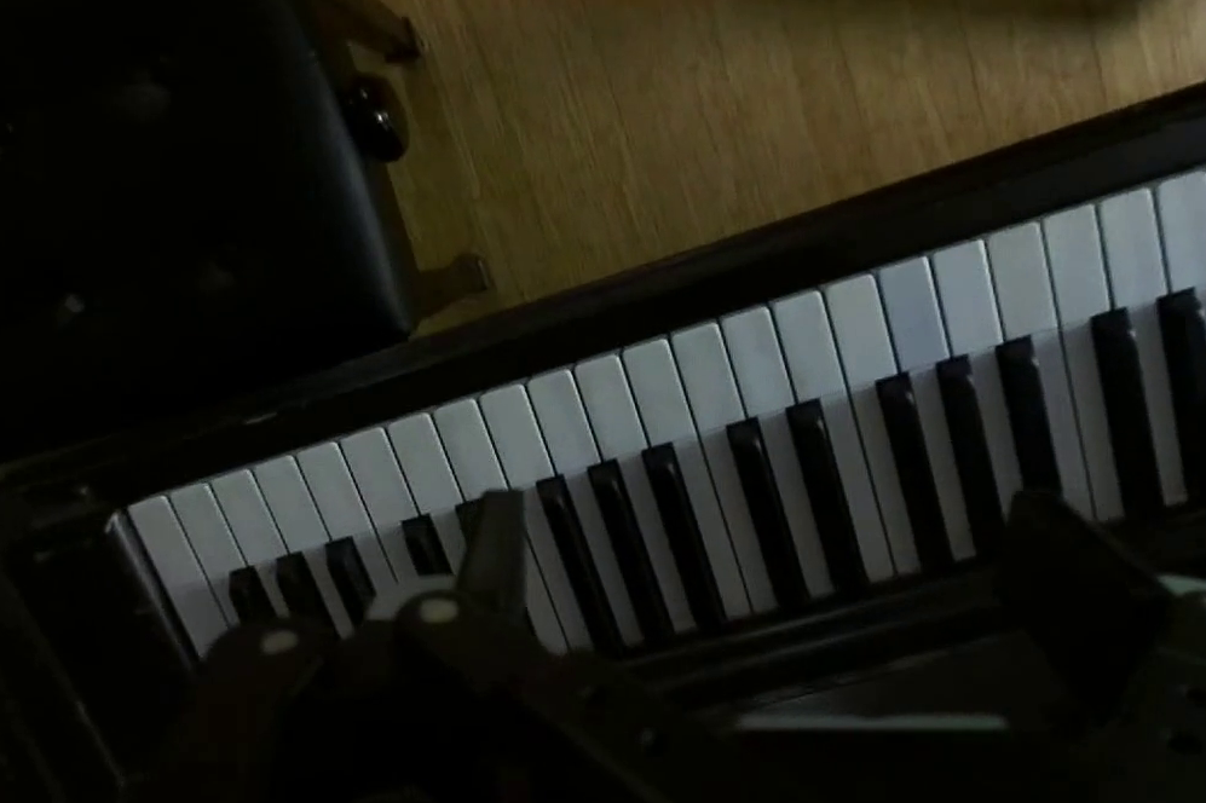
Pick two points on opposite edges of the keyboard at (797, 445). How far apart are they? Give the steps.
Real size ≈ 18.2 cm
Edges: (730, 240), (848, 600)
Size in the image = √((848 − 730)² + (600 − 240)²) = 379 px
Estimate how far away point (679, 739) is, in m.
0.085
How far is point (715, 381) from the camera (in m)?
0.405
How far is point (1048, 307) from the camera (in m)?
0.387
